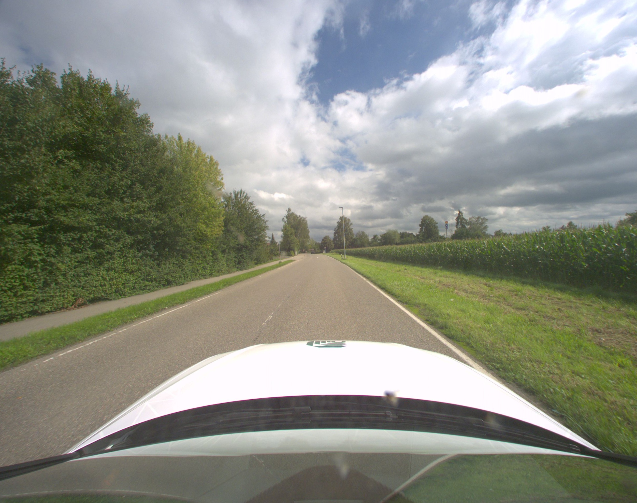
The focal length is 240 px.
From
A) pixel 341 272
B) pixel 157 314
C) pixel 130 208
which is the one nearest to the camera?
pixel 157 314

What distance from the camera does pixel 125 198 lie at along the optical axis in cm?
1183

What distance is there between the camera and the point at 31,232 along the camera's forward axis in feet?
23.8

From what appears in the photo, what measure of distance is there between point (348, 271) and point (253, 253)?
19281 millimetres

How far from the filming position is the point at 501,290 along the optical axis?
7.93 meters

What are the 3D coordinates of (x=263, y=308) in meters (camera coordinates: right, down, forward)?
(-1.60, 1.54, 6.35)

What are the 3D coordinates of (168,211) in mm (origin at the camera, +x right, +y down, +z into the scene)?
(-9521, -2385, 14716)

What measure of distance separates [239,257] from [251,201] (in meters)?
7.63

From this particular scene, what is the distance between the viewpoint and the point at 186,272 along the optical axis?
16.7 meters

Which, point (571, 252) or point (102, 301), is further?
point (102, 301)

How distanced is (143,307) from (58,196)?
6089 mm

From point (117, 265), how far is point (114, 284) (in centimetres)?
89

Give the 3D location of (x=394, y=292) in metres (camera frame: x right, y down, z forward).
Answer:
(2.36, 1.37, 7.85)

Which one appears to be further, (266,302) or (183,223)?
(183,223)

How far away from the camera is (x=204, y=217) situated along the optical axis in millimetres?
17762

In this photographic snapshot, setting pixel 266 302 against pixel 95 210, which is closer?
pixel 266 302

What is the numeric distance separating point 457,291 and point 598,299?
10.5 feet

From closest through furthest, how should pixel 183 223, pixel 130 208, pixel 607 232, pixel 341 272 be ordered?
1. pixel 607 232
2. pixel 130 208
3. pixel 183 223
4. pixel 341 272

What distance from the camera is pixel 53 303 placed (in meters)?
8.49

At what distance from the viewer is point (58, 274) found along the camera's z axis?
8.61 m

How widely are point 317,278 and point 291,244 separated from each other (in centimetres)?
5850

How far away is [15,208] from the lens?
7870 mm

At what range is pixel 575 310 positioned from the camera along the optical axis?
18.1 feet
